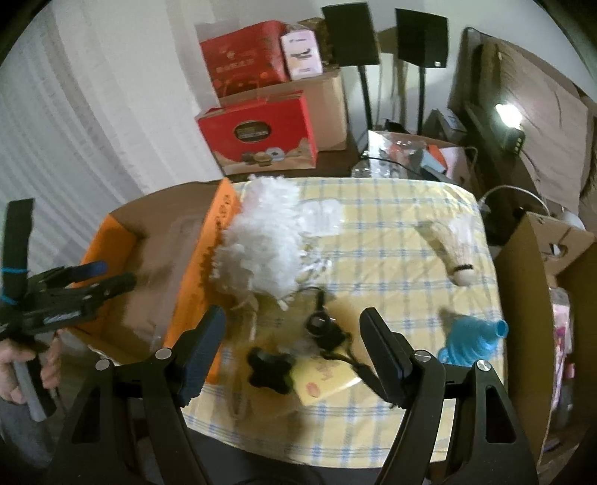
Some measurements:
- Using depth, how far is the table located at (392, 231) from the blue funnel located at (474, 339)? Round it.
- The vector from the table located at (392, 231) to the blue funnel located at (474, 339) has a length of 18 centimeters.
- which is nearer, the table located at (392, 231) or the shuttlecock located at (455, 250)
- Between the table located at (392, 231) and the shuttlecock located at (455, 250), the one more in the foreground is the shuttlecock.
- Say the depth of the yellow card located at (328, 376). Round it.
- The yellow card located at (328, 376) appears at a camera distance of 16 centimeters.
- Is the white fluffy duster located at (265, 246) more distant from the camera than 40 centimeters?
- no
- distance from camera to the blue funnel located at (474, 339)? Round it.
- The blue funnel located at (474, 339) lies at roughly 16 centimeters from the camera.
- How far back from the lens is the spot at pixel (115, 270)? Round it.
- Looking through the camera, the spot at pixel (115, 270) is about 36 centimeters away.
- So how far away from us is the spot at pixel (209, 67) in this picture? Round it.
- The spot at pixel (209, 67) is at a depth of 49 centimeters.
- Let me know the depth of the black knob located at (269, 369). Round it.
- The black knob located at (269, 369) appears at a camera distance of 15 centimeters.
